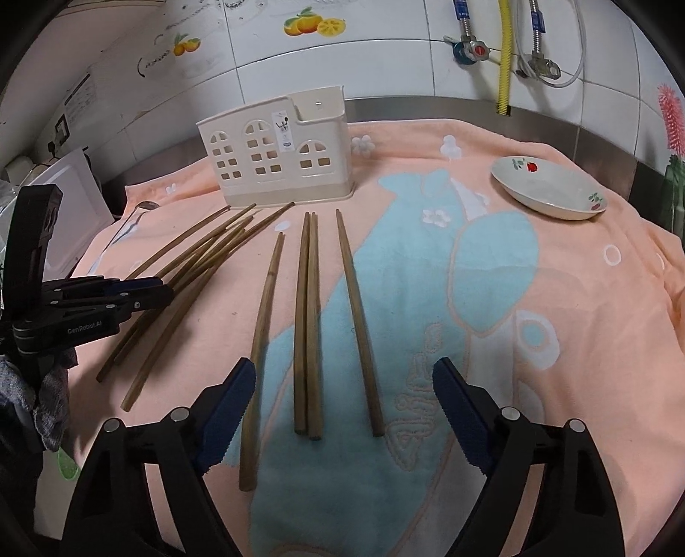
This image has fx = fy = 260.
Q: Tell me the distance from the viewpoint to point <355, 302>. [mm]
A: 192
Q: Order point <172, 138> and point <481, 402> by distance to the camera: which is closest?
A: point <481, 402>
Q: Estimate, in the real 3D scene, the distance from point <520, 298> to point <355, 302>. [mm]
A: 130
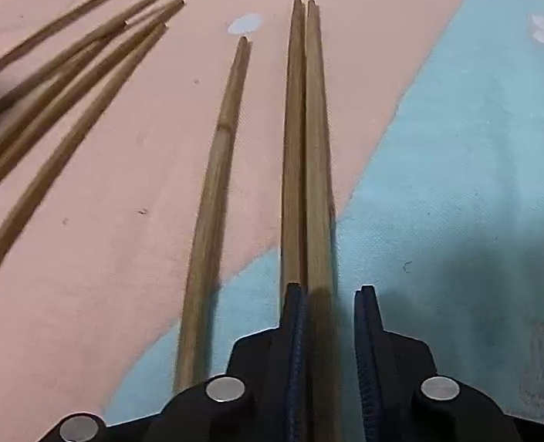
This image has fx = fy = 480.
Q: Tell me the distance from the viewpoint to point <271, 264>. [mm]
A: 155
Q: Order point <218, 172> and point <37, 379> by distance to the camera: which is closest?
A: point <37, 379>
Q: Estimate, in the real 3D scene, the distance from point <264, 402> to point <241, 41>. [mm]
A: 192
